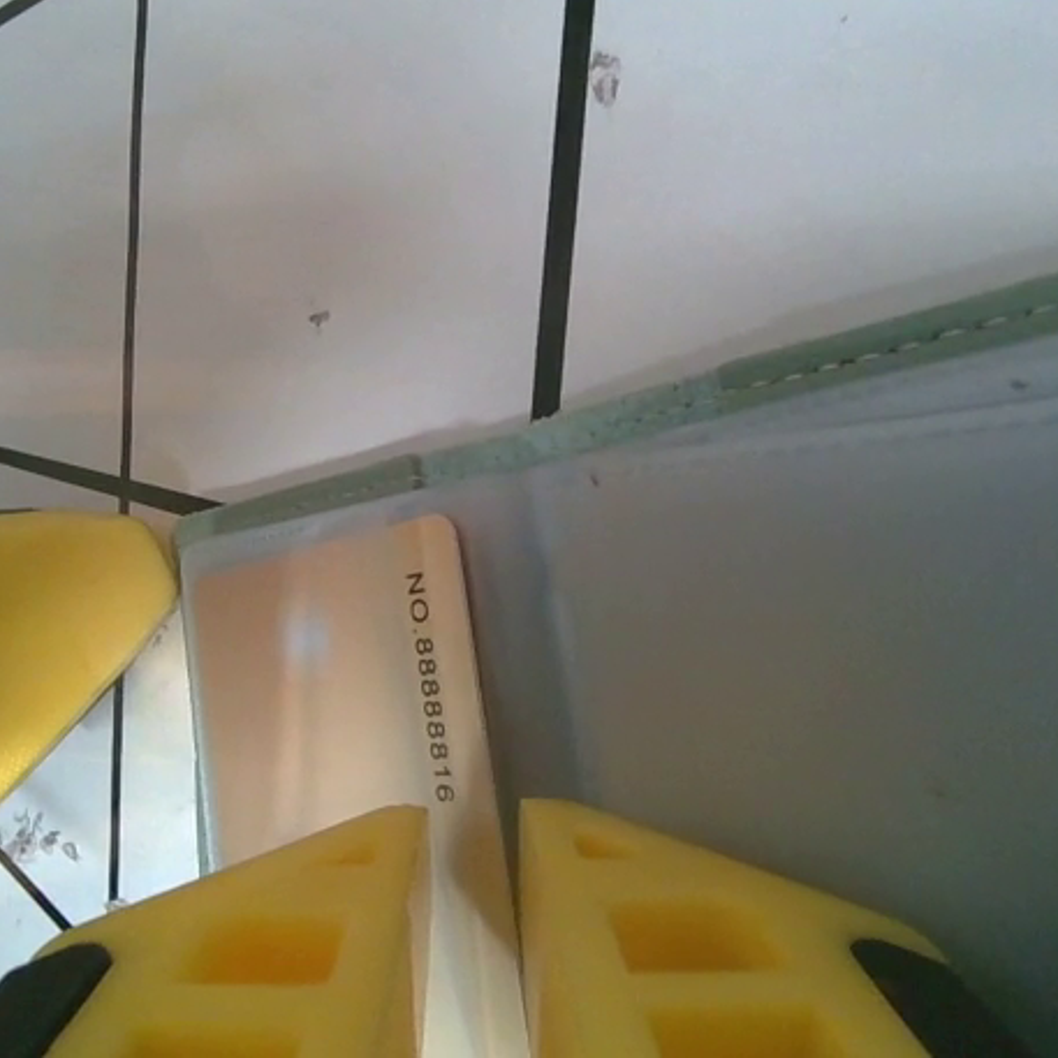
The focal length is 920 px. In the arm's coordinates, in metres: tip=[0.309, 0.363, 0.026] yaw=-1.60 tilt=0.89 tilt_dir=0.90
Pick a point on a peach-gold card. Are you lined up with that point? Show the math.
Peach-gold card: pixel (327, 688)
Spot straight below the gripper: (521, 834)
Gap right in the picture ≈ -0.029 m
Gap up in the picture ≈ 0.013 m
Picture right, in the arm's axes = (cos(yaw), sin(yaw)) = (cos(-1.60), sin(-1.60)) = (-0.029, -1.000)
Picture up, in the arm's axes = (-sin(yaw), cos(yaw)) = (1.000, -0.029)
Move = gap right * picture right + gap up * picture up = -0.029 * (-0.029, -1.000) + 0.013 * (1.000, -0.029) = (0.014, 0.029) m
Goal = tip + move = (0.309, 0.363) + (0.014, 0.029) = (0.323, 0.392) m
Distance to move = sqrt(0.014^2 + 0.029^2) = 0.032 m
Lined up (within 0.02 m)? 0.032 >= 0.02, so no
